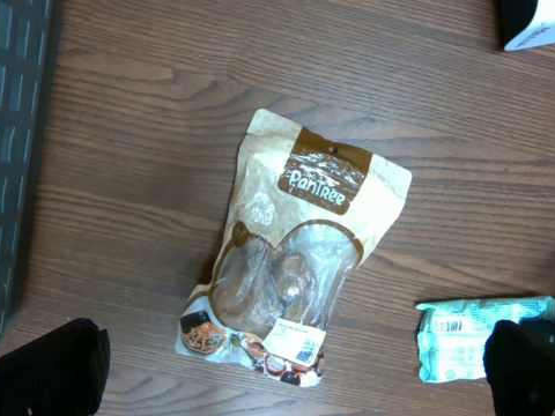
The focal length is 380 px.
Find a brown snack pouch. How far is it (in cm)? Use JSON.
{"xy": [319, 191], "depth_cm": 33.3}
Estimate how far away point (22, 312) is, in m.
0.343
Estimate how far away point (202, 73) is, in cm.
33.4
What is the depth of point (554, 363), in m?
0.071
